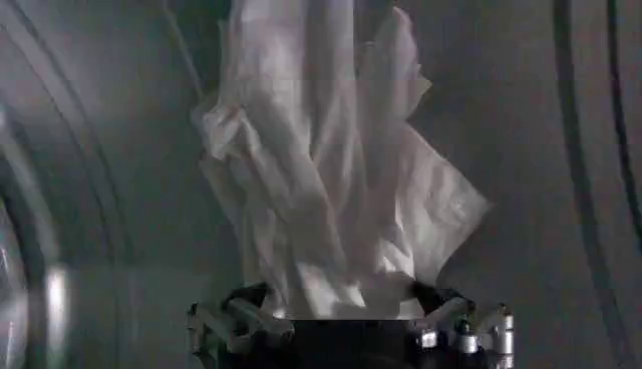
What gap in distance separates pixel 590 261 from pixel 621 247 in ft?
0.066

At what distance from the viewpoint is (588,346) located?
22.2cm

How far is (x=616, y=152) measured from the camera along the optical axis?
217 mm

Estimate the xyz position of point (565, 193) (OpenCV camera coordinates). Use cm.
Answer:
(16.9, 0.6, 22.5)

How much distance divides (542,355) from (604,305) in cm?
5.3

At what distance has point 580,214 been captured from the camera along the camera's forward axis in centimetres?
22.4

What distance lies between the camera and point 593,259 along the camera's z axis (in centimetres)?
22.3

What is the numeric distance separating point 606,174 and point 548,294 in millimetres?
89

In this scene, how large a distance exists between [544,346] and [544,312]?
0.023 meters

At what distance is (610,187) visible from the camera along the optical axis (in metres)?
0.219

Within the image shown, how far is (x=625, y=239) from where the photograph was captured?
0.717 ft

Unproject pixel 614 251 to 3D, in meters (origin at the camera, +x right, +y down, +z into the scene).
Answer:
(0.198, 0.044, 0.220)

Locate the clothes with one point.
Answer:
[331, 170]

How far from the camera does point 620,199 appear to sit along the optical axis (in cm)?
21.8

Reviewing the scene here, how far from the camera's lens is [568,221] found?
0.226 meters
